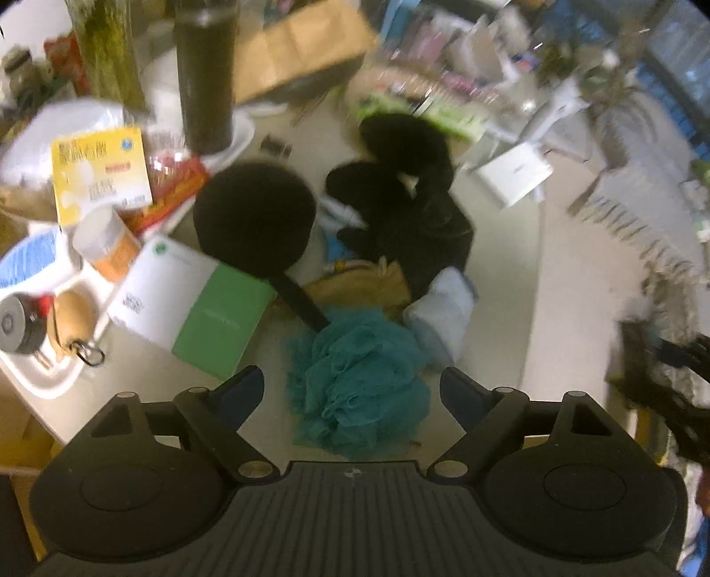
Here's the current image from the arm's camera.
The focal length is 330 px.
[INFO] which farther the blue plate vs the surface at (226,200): Not in the image.
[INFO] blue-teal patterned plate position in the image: Can't see any blue-teal patterned plate.
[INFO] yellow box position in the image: (102,173)
